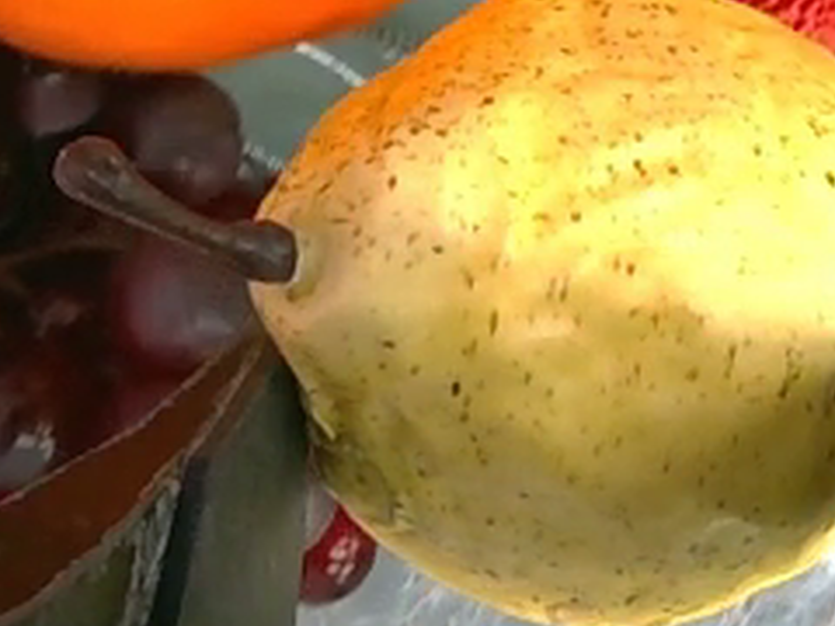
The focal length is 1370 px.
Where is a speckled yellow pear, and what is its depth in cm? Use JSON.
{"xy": [600, 293], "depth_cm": 11.9}
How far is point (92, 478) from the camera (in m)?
0.10
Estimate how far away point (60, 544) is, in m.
0.09
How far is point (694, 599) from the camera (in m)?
0.14
